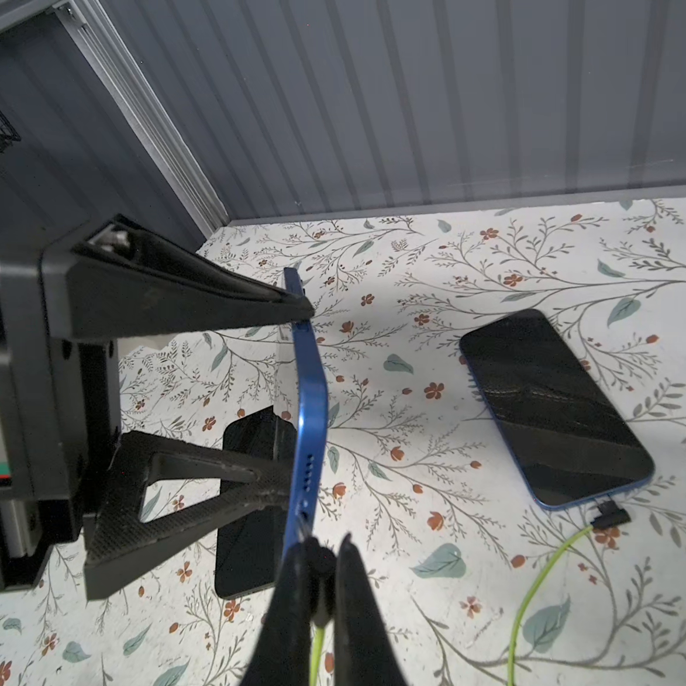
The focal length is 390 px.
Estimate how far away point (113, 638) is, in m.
0.306
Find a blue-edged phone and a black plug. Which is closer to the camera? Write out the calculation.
Blue-edged phone: pixel (581, 457), depth: about 25.2 cm
Black plug: pixel (612, 515), depth: about 22.7 cm
Compare the depths: 22.7 < 25.2
Closer to the camera: black plug
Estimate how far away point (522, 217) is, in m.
0.425
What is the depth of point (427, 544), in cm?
26.1
